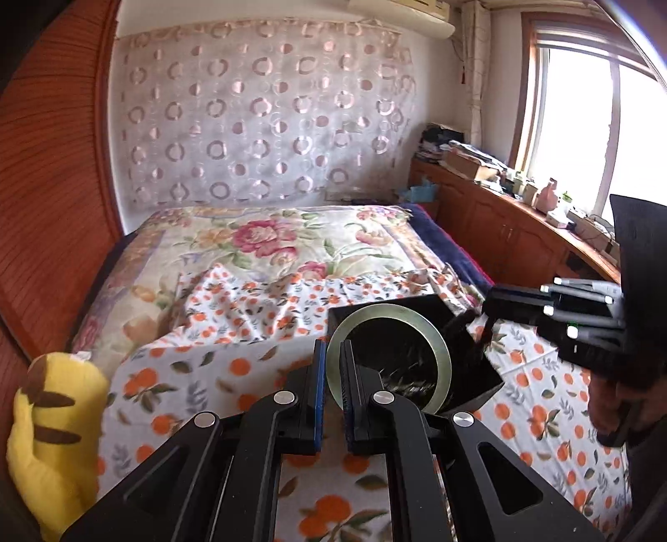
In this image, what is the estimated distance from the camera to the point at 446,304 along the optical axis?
0.254 meters

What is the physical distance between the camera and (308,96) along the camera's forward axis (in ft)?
4.865

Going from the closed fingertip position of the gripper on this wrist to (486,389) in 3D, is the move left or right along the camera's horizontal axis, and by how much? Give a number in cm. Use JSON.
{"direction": "right", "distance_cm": 14.0}

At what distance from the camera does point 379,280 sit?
32.56 inches

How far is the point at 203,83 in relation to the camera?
1193mm

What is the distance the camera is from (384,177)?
2.007 m

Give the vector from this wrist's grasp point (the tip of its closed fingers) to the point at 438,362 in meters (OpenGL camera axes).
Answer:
(0.061, -0.011, -0.005)

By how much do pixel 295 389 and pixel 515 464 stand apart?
78 mm

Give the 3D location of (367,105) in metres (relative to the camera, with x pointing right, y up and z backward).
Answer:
(0.264, 1.362, -1.610)

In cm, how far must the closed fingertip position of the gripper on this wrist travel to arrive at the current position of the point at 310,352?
13.9

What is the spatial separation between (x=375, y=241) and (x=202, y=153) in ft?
4.720

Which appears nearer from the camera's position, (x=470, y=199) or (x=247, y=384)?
(x=247, y=384)

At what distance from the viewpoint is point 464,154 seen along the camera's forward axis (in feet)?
4.686

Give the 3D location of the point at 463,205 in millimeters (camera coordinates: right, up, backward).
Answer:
(902, 542, -1556)

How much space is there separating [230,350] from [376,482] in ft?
0.635

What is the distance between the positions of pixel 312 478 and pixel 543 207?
1.732m

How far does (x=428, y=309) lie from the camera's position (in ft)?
0.868

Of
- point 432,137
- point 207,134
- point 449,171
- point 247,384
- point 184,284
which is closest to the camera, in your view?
point 247,384

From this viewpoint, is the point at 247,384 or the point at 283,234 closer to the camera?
the point at 247,384

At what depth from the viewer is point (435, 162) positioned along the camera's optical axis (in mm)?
1819

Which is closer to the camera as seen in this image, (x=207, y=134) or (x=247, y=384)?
(x=247, y=384)

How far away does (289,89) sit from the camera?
4.655 ft

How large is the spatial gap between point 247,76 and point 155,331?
5.655ft

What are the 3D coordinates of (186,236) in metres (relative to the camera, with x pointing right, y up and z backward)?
(-0.609, 0.195, -0.925)

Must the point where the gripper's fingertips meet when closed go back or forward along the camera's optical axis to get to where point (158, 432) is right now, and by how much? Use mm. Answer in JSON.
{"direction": "forward", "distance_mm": 33}

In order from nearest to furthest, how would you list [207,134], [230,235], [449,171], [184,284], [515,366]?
1. [515,366]
2. [184,284]
3. [230,235]
4. [207,134]
5. [449,171]

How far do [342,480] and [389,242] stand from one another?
3.238ft
